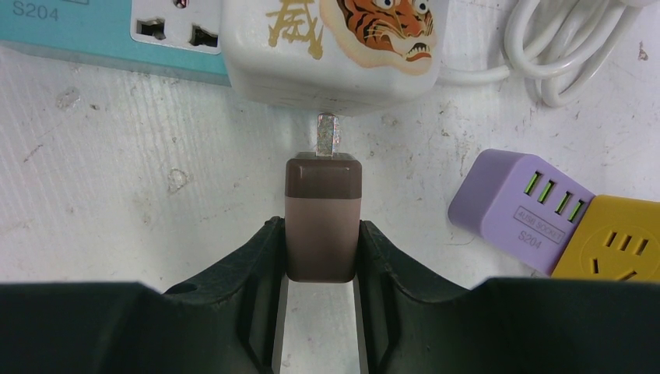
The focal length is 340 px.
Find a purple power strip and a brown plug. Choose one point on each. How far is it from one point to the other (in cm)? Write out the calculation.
Purple power strip: pixel (518, 204), depth ≈ 16.5 cm
Brown plug: pixel (324, 173), depth ≈ 11.3 cm
Offset across the image ≈ 9.6 cm
Depth offset = 16.5 - 11.3 = 5.2 cm
Distance = sqrt(offset across the image^2 + depth offset^2) = sqrt(9.6^2 + 5.2^2) = 10.9 cm
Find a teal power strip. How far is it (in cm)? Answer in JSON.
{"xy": [69, 30], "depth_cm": 12.3}
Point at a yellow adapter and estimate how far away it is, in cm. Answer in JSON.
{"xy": [612, 249], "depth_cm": 15.1}
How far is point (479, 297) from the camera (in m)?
0.04
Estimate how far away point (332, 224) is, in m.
0.12
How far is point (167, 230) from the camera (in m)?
0.17
